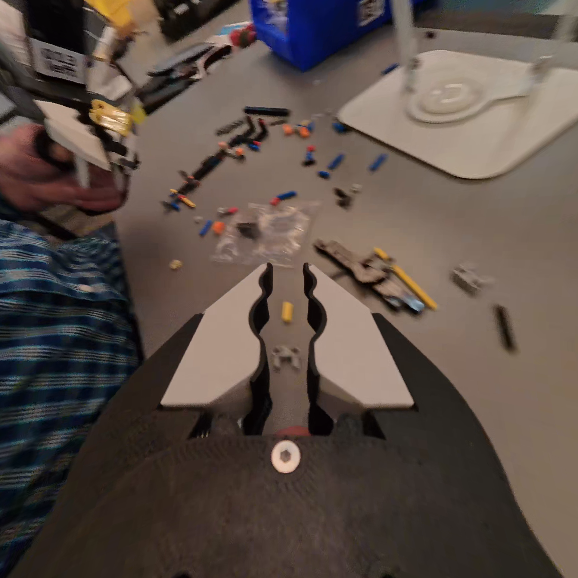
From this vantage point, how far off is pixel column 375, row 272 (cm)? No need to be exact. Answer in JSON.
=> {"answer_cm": 20}
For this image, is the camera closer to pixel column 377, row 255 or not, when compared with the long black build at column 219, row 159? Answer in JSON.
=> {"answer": true}
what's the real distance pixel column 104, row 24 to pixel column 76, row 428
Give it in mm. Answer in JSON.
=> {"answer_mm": 1241}
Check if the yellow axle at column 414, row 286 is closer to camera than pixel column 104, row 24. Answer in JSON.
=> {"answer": true}
